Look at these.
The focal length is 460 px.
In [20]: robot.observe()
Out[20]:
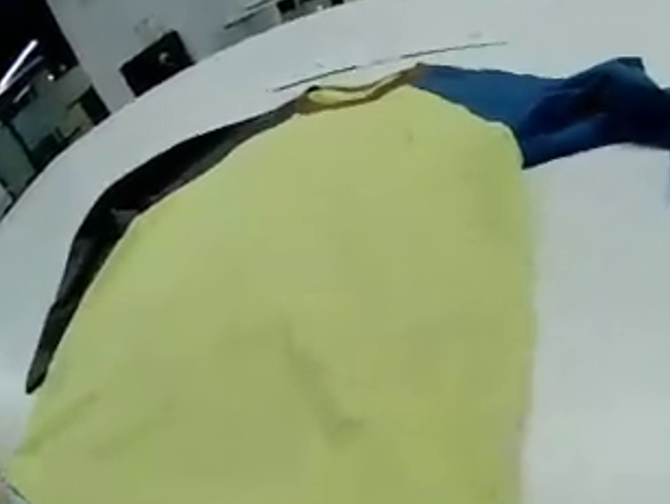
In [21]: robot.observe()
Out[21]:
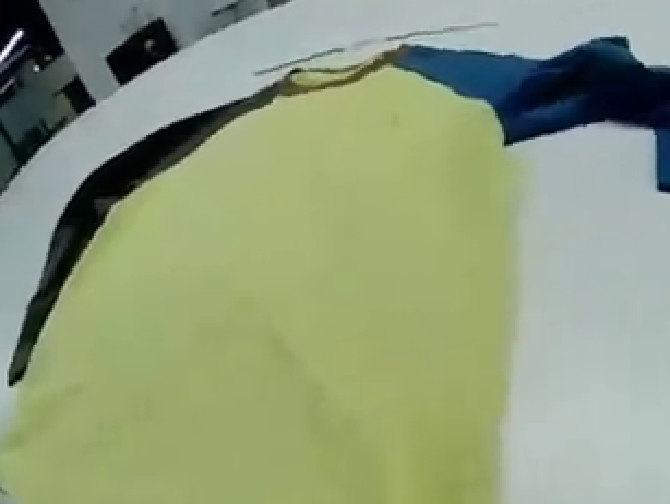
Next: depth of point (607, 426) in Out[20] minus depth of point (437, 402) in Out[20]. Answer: -3.2 centimetres
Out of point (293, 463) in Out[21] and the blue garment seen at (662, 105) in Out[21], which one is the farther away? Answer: The blue garment seen at (662, 105) in Out[21]
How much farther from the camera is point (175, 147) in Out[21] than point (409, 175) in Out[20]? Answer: 18.1 centimetres
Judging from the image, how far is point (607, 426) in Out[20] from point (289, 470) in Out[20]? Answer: 11.8 centimetres
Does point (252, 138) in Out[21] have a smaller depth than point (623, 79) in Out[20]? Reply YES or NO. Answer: NO
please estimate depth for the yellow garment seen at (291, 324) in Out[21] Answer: 19.8 centimetres
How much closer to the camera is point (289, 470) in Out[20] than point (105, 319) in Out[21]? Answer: 12.4 centimetres
